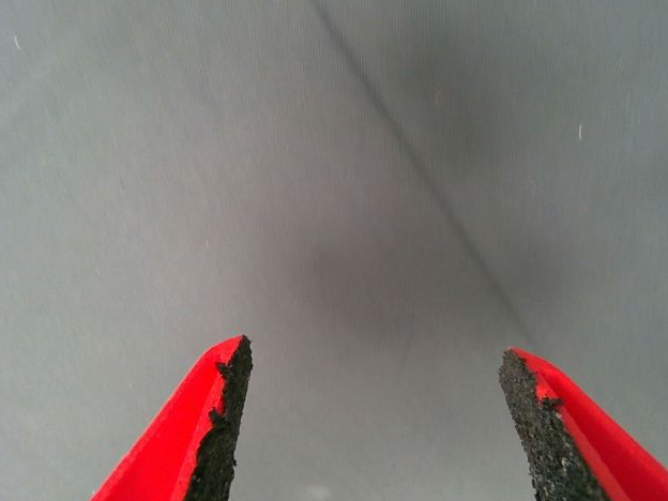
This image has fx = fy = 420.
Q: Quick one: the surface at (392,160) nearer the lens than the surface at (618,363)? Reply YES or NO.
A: YES
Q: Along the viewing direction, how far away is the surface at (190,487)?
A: 6.0 cm
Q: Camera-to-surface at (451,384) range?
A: 17.1 cm
